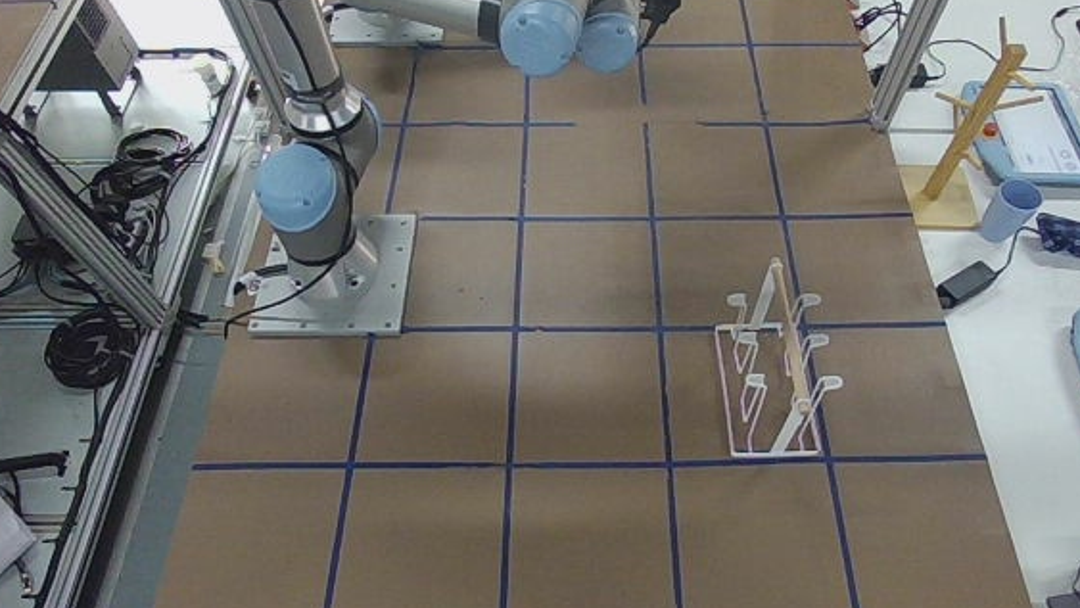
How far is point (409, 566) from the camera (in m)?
0.988
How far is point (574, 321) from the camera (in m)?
1.188
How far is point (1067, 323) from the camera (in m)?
1.247
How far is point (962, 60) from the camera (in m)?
1.625
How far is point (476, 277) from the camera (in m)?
1.230
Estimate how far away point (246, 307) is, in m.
1.196
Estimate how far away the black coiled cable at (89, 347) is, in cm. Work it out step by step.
Physical size ~ 21.4 cm
Opposite edges: (71, 383), (107, 311)
Size in pixels = sqrt((107 - 71)**2 + (383 - 311)**2) = 80 px
Focal length ~ 700 px
Depth = focal length * physical size / size in pixels = 700 * 21.4 / 80 = 187.2 cm
